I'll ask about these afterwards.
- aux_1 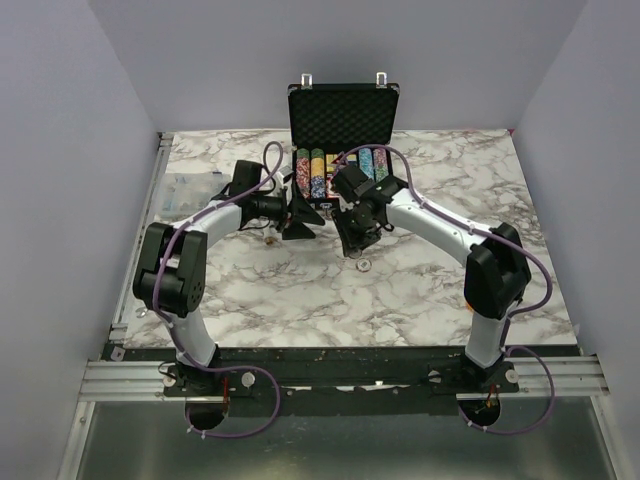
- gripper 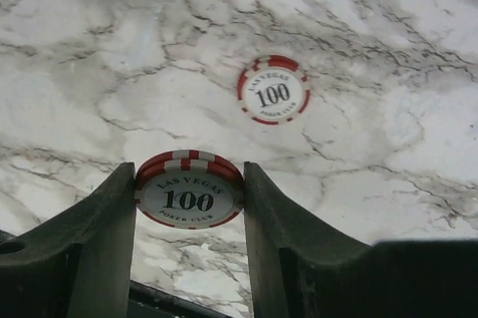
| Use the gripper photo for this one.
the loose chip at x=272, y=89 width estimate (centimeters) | 3.9 |
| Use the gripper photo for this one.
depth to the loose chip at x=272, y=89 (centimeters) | 21.9 |
